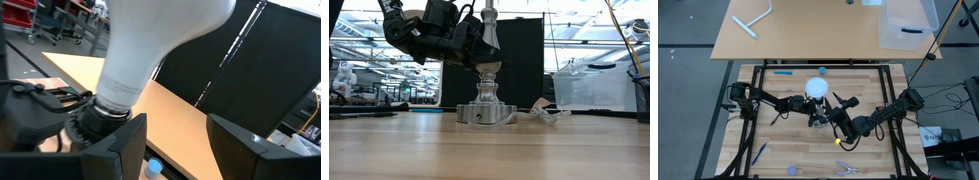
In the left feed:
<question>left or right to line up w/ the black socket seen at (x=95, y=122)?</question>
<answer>Horizontally, the black socket seen at (x=95, y=122) is offset from the gripper to the left.</answer>
